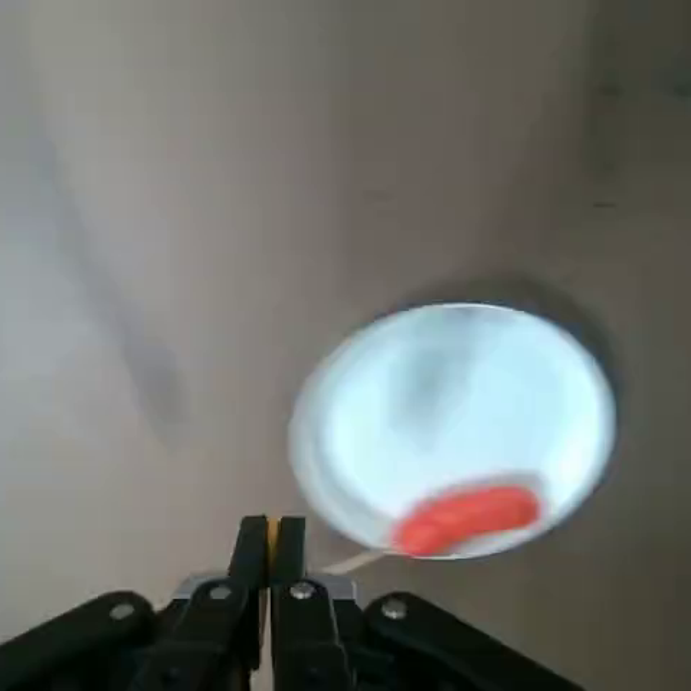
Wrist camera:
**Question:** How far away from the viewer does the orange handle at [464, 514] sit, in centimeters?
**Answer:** It's roughly 35.1 centimeters from the lens.

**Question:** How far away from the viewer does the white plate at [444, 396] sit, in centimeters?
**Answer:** It's roughly 33.8 centimeters from the lens.

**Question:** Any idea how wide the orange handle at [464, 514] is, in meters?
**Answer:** The orange handle at [464, 514]: about 0.030 meters.

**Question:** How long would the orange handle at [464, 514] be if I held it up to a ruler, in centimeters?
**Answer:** About 9.6 centimeters.

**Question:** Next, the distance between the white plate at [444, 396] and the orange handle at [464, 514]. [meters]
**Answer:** The distance is about 0.079 meters.

